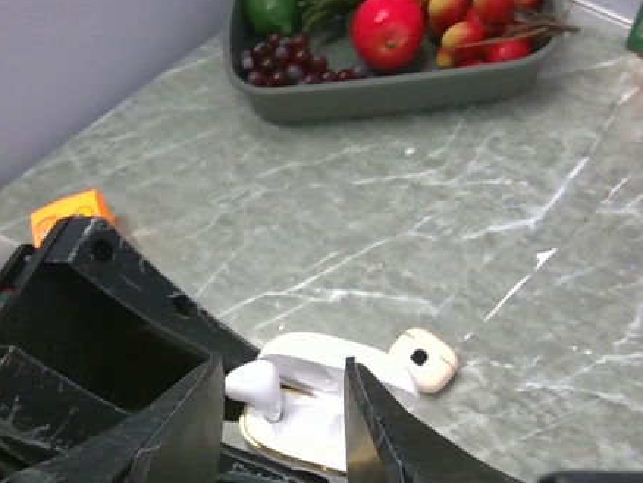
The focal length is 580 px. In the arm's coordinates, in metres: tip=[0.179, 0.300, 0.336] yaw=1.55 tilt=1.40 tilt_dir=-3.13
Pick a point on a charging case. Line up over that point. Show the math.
Charging case: at (309, 438)
Going straight down, the gripper lands at: (310, 425)
Error right in the image ≈ 0.000 m
Error up in the image ≈ -0.004 m
Image right, in the arm's axes = (cos(yaw), sin(yaw)) = (cos(1.55), sin(1.55)) = (0.021, 1.000)
Image up, in the arm's axes = (-sin(yaw), cos(yaw)) = (-1.000, 0.021)
Move = error right · image right + error up · image up = 0.000 · (0.021, 1.000) + (-0.004) · (-1.000, 0.021) = (0.004, 0.000) m
New position = tip + move = (0.179, 0.300) + (0.004, 0.000) = (0.183, 0.300) m
Distance to move = √(0.004² + 0.000²) = 0.004 m
Lined up already (within 0.02 m)? 0.004 < 0.02, so yes
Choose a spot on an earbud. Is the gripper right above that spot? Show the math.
Earbud: at (253, 383)
Going straight down, the gripper lands at: (310, 425)
Error right in the image ≈ -0.015 m
Error up in the image ≈ 0.011 m
Image right, in the arm's axes = (cos(yaw), sin(yaw)) = (cos(1.55), sin(1.55)) = (0.021, 1.000)
Image up, in the arm's axes = (-sin(yaw), cos(yaw)) = (-1.000, 0.021)
Move = error right · image right + error up · image up = -0.015 · (0.021, 1.000) + 0.011 · (-1.000, 0.021) = (-0.011, -0.015) m
New position = tip + move = (0.179, 0.300) + (-0.011, -0.015) = (0.168, 0.285) m
Distance to move = √((-0.011)² + (-0.015)²) = 0.019 m
Lined up (within 0.02 m)? 0.019 < 0.02, so yes
